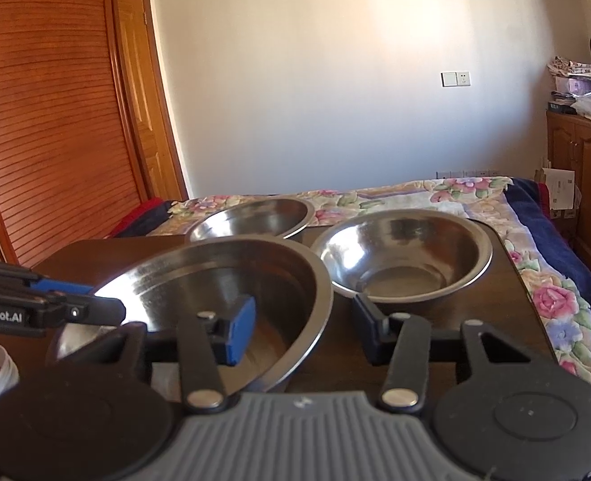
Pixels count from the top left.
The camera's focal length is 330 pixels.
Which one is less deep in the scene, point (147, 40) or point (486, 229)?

Point (486, 229)

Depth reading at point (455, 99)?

About 1.562m

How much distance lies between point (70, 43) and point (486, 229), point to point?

About 1.327m

